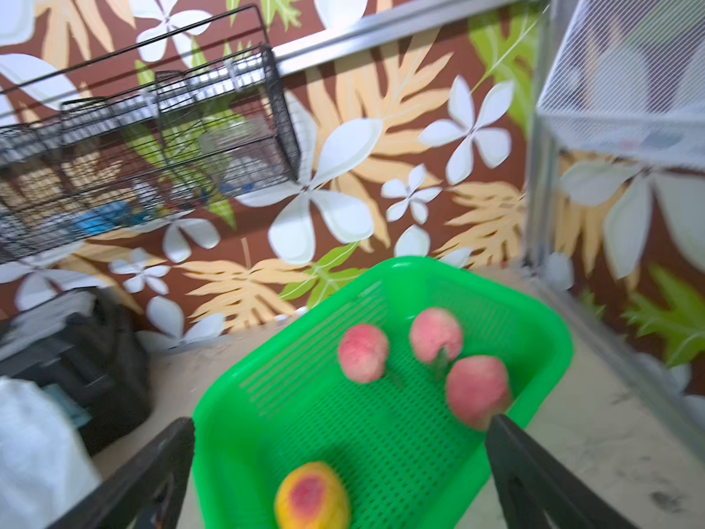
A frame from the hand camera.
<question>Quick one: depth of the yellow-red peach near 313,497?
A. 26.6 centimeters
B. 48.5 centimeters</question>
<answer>A.</answer>
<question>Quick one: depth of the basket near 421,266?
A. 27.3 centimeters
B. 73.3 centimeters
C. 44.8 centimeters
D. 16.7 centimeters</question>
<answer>C.</answer>
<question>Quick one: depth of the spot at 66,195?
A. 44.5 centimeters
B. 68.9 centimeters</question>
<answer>A.</answer>
